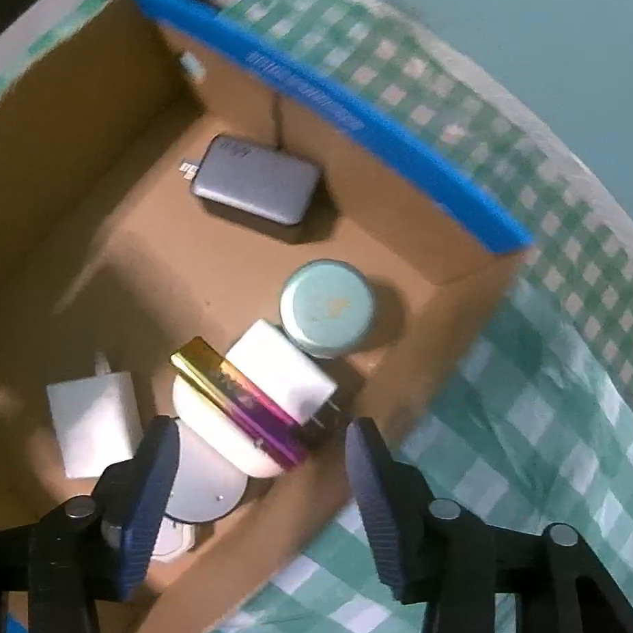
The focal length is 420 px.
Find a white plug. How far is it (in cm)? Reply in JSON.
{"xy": [283, 374], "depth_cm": 19.6}
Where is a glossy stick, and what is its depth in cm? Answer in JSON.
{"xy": [240, 402], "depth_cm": 19.2}
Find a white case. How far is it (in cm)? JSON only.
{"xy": [218, 438], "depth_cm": 19.7}
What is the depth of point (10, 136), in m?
0.17
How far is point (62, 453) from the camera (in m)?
0.22
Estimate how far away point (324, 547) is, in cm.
23.5
